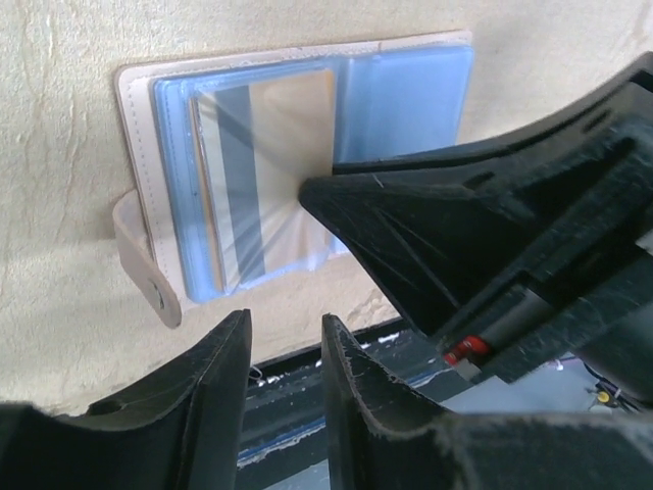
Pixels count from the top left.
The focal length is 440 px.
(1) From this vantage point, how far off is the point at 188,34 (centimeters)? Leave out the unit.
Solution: 14.0
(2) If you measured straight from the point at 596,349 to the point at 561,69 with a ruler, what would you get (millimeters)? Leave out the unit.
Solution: 198
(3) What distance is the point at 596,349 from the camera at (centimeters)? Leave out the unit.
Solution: 12.9
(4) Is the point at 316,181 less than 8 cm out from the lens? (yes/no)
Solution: no
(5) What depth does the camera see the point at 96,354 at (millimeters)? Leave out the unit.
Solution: 184
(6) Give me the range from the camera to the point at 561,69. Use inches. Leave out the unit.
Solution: 10.3
